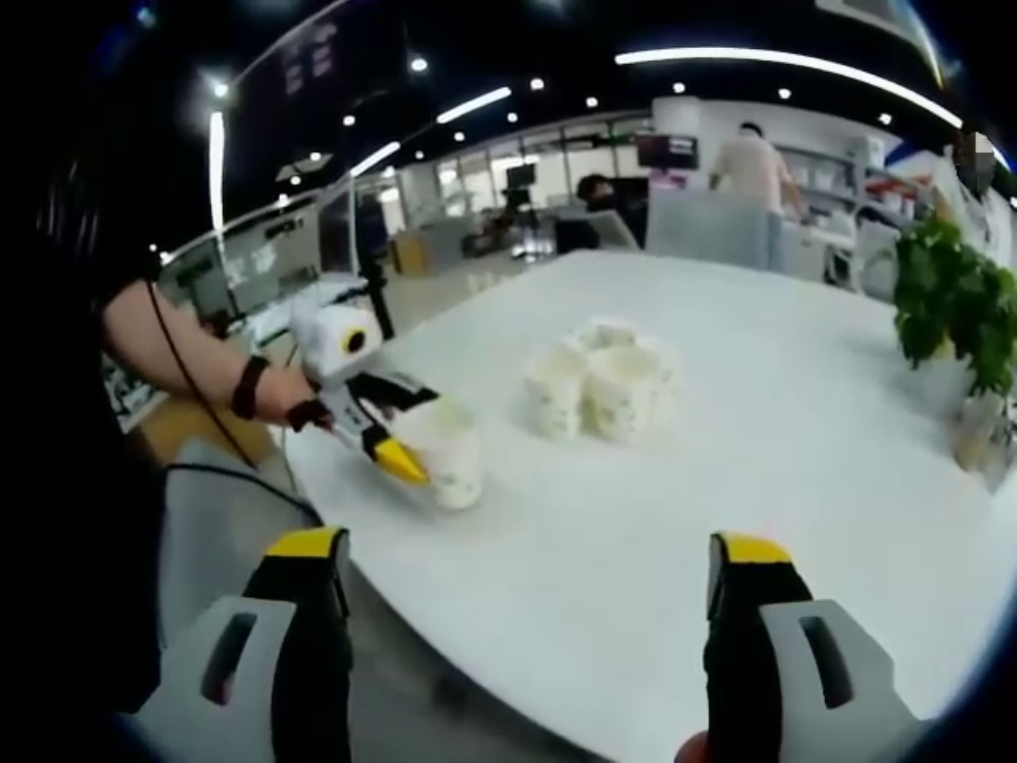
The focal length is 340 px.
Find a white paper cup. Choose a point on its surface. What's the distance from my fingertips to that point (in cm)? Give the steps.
Where the fingertips would meet: pixel (552, 525), depth ≈ 12.8 cm
White paper cup: pixel (439, 433), depth ≈ 27.6 cm
Ahead = object depth - fingertip depth = 27.6 - 12.8 = 14.8 cm
Right of the fingertips ≈ -8.3 cm
Down from the fingertips ≈ -1.7 cm
Total distance = √(ahead² + right² + down²) = √(14.8² + (-8.3)² + (-1.7)²) = 17.1 cm
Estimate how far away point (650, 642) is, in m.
0.174
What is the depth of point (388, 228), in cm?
496.1
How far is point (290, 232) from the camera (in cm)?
419.2
